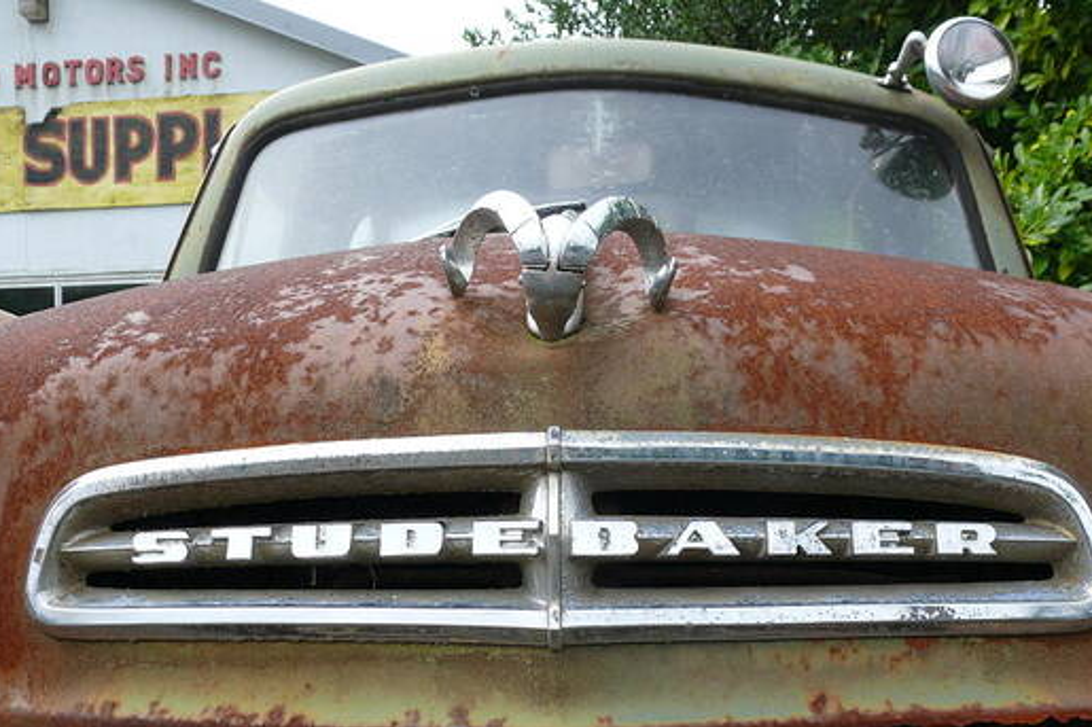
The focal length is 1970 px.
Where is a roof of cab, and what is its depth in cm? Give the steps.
Pixel: (582, 66)
Opposite edges: (238, 123), (938, 98)
Span in pixels = sqrt((938 - 238)^2 + (123 - 98)^2) = 700 px
Actual span: about 117.3 cm
Distance = focal length * actual span / span in pixels = 1970 * 117.3 / 700 = 330.1 cm
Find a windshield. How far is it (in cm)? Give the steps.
Pixel: (594, 166)
Opposite edges: (251, 172), (950, 172)
Span in pixels = 950 - 251 = 699 px
Actual span: about 112.7 cm
Distance = focal length * actual span / span in pixels = 1970 * 112.7 / 699 = 317.6 cm
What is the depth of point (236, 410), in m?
2.262
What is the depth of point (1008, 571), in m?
2.300
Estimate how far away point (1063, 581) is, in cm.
228.0
